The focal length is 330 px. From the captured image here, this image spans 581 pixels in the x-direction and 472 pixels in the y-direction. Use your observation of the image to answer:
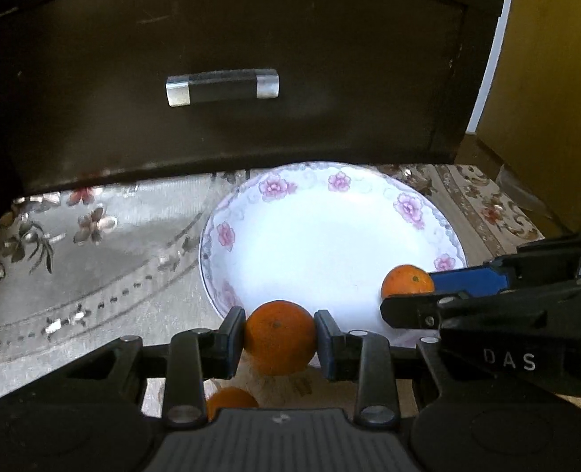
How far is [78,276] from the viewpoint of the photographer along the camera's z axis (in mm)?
213

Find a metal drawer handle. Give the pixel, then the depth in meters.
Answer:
(222,86), 0.234 meters

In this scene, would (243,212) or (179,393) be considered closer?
(179,393)

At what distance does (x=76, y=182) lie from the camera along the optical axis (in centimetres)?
27.2

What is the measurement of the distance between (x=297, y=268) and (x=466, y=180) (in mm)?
233

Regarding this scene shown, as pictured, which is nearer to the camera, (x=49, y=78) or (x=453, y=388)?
(x=453, y=388)

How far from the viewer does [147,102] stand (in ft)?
0.793

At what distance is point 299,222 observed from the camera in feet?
0.845

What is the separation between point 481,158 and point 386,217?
0.756m

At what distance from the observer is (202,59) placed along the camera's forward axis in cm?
22.9

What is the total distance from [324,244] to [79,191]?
23.4 centimetres

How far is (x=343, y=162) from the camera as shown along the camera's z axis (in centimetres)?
33.3

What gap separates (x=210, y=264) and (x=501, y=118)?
0.863 m

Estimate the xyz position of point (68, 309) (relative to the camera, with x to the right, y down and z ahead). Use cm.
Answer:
(-15.7, 5.2, 19.2)

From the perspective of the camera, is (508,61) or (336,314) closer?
(336,314)

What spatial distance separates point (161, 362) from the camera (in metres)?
0.090

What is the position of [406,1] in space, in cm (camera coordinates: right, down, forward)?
(10.1, -20.1, 21.8)

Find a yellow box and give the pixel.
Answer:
(565, 87)

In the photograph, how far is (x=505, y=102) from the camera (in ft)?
2.228
